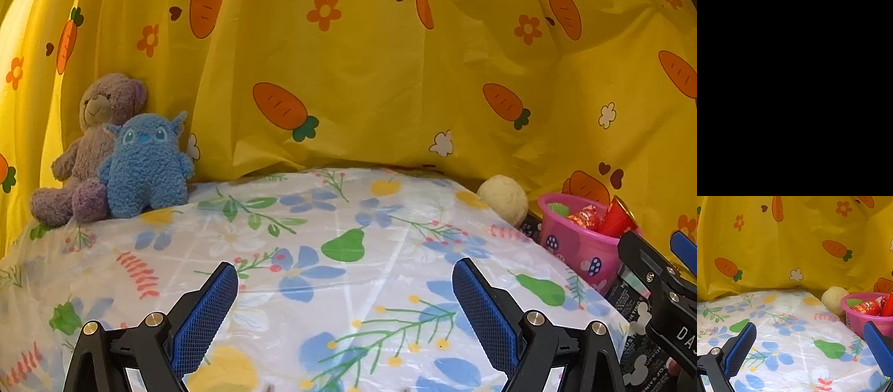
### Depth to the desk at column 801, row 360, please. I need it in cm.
~26.0 cm

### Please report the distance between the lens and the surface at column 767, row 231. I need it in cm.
~47.0 cm

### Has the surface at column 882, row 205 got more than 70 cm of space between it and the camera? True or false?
False

